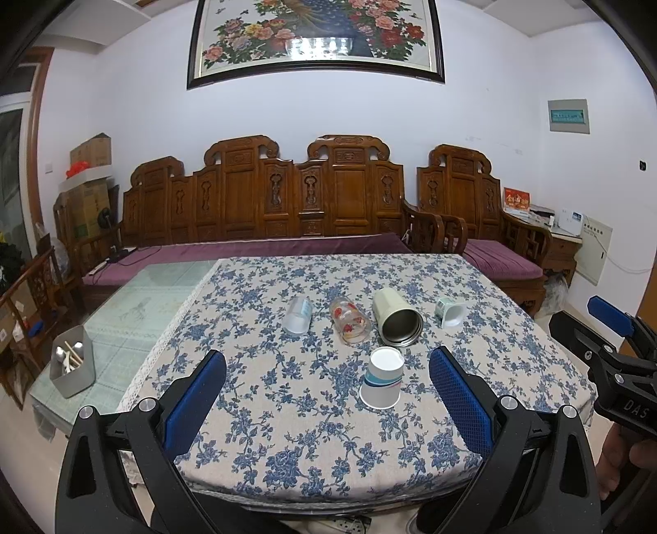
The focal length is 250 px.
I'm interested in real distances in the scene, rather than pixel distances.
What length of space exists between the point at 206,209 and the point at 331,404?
156.6cm

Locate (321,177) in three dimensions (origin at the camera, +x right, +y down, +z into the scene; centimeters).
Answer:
(-4.1, -64.1, 150.4)

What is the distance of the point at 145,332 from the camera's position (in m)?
0.52

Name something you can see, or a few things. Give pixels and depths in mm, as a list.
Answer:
- table (533, 341): 463 mm

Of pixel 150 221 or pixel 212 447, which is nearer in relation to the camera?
pixel 212 447

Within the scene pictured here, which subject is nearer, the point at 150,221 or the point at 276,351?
the point at 276,351

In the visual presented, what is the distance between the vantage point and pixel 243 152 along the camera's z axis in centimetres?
143.6

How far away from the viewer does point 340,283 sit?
2.495 feet

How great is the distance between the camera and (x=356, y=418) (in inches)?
13.81

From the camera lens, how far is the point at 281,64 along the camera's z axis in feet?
3.93

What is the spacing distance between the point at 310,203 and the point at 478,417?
157.2 cm

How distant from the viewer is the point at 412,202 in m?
1.62

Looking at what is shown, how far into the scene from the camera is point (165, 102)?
1236 millimetres

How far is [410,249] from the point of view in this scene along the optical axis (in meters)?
1.38

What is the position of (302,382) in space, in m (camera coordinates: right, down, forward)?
(-0.046, 0.183, 0.420)

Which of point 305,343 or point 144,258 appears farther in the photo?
point 144,258

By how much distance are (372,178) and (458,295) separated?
1.08m

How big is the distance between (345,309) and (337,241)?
0.97 meters
